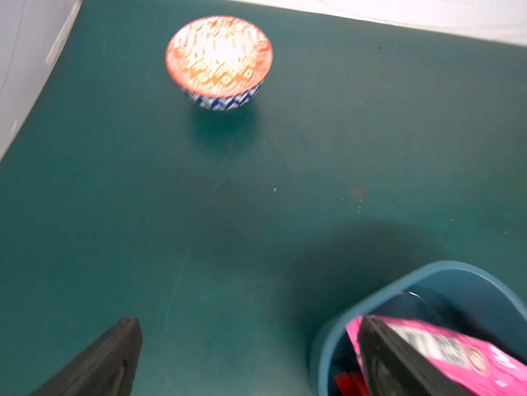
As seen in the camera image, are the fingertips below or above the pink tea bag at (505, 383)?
Above
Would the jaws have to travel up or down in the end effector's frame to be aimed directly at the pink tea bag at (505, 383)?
down
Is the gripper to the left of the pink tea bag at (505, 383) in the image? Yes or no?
Yes
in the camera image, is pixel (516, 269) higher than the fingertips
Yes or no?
Yes
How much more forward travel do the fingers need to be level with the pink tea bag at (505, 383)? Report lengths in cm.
2.1
